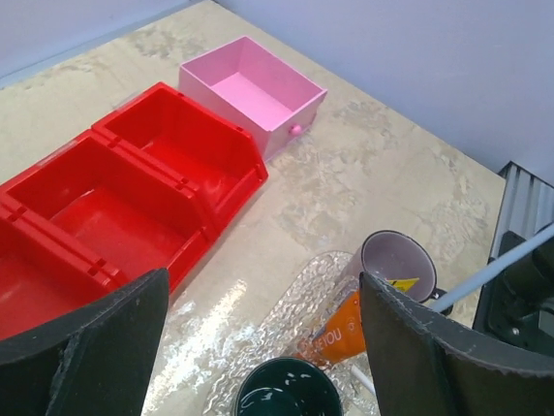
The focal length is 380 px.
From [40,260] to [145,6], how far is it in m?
0.548

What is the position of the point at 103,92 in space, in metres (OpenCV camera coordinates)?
(-0.256, -0.170, 0.561)

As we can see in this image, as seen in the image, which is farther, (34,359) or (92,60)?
(92,60)

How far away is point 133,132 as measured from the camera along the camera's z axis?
0.475m

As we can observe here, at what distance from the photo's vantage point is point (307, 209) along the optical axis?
53.1 centimetres

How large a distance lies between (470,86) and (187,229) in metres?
0.566

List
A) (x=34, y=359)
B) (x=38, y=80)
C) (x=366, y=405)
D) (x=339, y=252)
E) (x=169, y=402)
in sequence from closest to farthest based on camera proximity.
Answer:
(x=34, y=359) < (x=169, y=402) < (x=366, y=405) < (x=339, y=252) < (x=38, y=80)

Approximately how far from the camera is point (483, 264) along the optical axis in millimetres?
559

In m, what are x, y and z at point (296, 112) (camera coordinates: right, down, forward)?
(0.028, -0.132, 0.530)

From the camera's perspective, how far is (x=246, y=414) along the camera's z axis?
0.344 metres

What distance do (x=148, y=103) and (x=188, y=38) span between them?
28.6 cm

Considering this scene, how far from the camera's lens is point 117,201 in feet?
1.497

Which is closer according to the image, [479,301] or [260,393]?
[260,393]

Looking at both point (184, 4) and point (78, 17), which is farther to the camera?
point (184, 4)

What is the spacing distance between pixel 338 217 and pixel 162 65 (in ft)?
1.264

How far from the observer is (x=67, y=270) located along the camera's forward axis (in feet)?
1.102

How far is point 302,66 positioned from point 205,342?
0.560 metres

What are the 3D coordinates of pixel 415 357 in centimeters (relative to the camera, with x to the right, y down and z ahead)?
(3.2, 3.4, 8.5)

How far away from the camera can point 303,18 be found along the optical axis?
2.504 feet

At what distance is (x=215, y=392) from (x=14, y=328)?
19.8 cm

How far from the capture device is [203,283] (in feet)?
1.402

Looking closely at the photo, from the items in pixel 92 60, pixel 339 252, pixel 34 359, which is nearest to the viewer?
pixel 34 359

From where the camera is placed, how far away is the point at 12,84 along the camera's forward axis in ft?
1.719
